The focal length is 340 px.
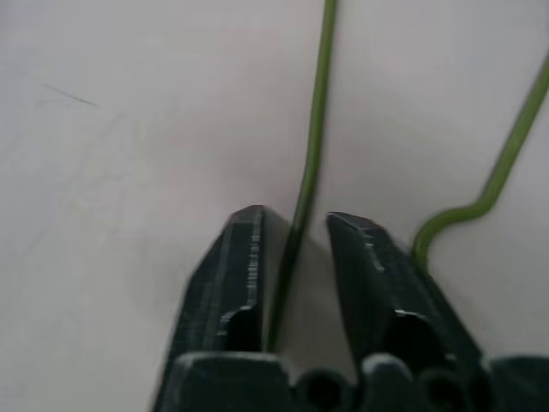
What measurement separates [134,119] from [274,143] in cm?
5.3

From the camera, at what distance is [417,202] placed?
9.9 centimetres

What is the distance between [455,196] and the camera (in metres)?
0.099

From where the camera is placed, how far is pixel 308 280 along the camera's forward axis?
0.096 meters

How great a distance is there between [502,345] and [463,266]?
0.073ft

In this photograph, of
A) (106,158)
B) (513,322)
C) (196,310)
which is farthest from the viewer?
(106,158)

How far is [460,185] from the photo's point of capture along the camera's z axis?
0.099m

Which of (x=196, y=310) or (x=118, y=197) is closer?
(x=196, y=310)

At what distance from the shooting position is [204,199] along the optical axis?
0.364 feet

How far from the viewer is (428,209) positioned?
0.098 metres

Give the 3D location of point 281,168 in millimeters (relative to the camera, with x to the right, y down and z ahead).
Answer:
(4, -11, 108)

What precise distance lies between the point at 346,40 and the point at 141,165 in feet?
0.266

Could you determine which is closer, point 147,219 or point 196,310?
point 196,310

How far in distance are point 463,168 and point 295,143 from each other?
51 millimetres

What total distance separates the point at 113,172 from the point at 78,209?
18 millimetres

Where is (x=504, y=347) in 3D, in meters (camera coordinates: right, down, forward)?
(0.063, 0.038, 0.089)

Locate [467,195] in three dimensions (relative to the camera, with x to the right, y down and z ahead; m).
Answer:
(0.058, -0.003, 0.099)

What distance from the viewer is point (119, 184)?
11.8 cm

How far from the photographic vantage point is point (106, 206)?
0.381ft

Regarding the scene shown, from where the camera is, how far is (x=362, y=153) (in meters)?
0.104

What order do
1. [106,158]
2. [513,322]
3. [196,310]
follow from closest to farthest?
[196,310] < [513,322] < [106,158]
